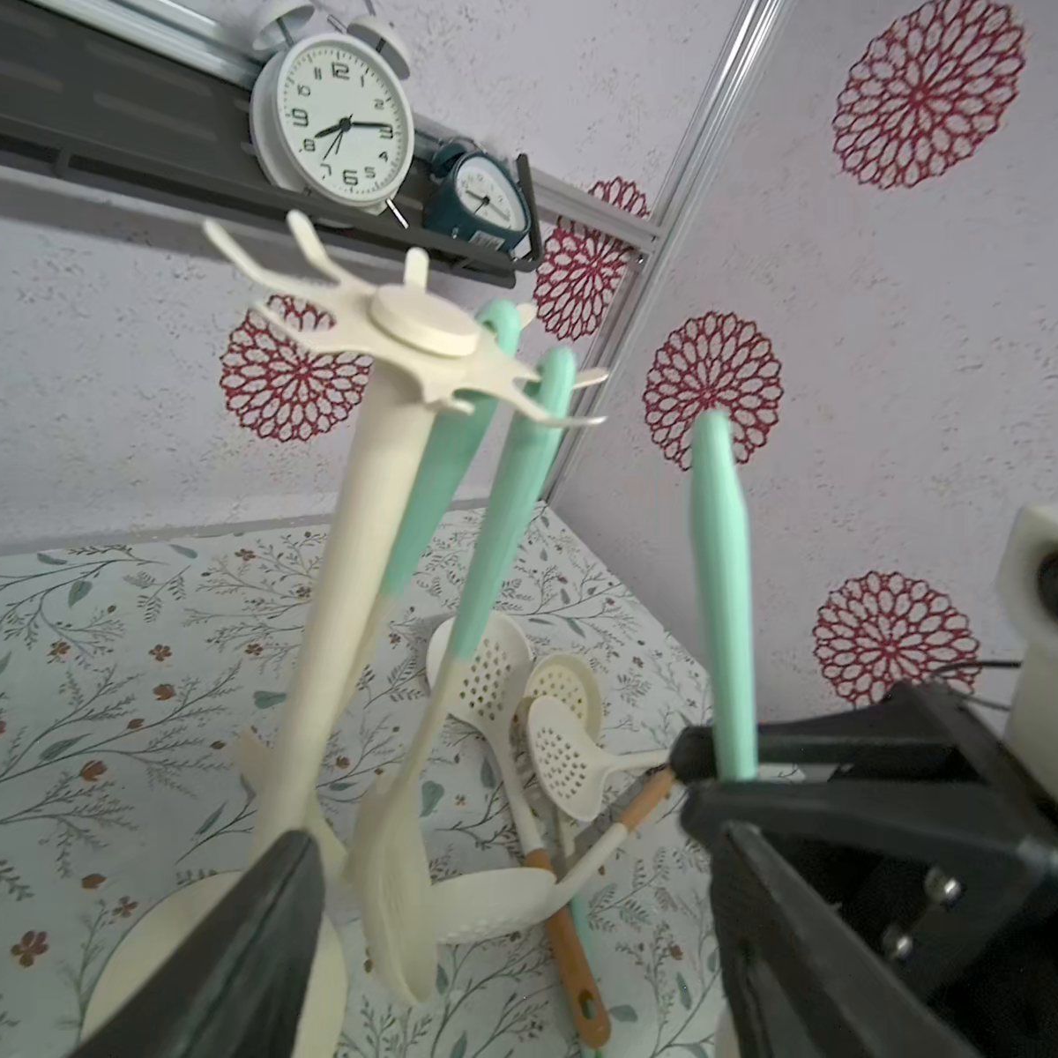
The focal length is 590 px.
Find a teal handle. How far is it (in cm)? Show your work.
Pixel: (717, 494)
Endpoints: (711, 410), (737, 779)
Span in pixels = sqrt((737 - 711)^2 + (779 - 410)^2) = 370 px
Physical span ≈ 9.4 cm
Distance = focal length * physical span / span in pixels = 590 * 9.4 / 370 = 15.0 cm
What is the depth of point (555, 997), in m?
0.42
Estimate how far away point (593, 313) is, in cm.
85.1
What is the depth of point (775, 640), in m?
0.79
